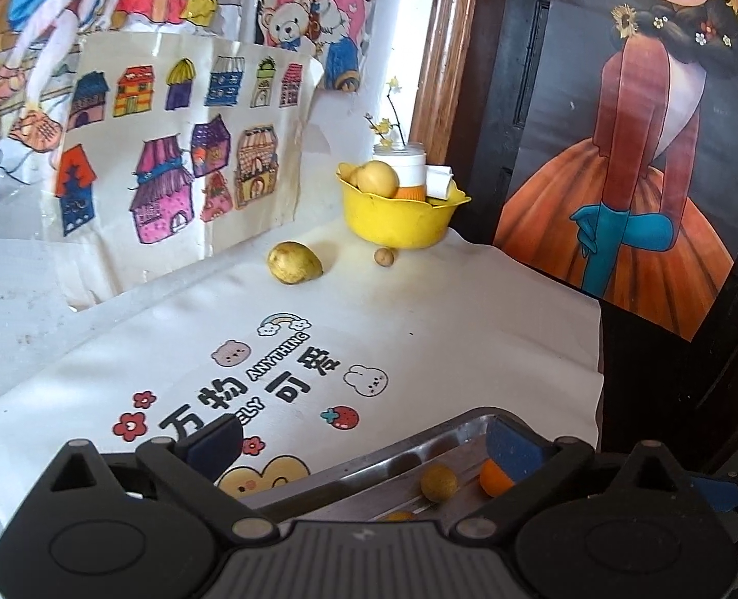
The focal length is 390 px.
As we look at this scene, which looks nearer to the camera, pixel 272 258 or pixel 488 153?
pixel 272 258

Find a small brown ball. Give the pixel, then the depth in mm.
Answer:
[384, 257], 547 mm

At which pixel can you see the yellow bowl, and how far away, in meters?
(396,220), 0.546 meters

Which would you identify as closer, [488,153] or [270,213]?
[270,213]

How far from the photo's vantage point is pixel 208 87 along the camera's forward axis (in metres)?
0.33

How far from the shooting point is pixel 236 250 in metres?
0.49

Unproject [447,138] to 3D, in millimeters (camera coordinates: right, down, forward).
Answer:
(141, -292, 637)

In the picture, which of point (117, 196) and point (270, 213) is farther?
point (270, 213)

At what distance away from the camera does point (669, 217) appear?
25.47 inches

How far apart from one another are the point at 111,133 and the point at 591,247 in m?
0.91

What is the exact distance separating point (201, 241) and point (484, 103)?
68.7 centimetres

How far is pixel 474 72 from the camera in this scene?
690mm

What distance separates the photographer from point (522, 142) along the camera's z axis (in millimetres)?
762

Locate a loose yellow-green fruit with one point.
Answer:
(294, 262)

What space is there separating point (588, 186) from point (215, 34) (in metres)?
0.77

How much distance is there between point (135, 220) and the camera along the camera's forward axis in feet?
1.09

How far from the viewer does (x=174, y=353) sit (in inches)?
13.30

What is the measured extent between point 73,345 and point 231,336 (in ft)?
0.58

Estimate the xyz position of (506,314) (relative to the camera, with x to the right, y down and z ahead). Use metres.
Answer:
(0.187, 0.019, 0.495)

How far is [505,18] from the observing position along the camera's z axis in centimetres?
64.5
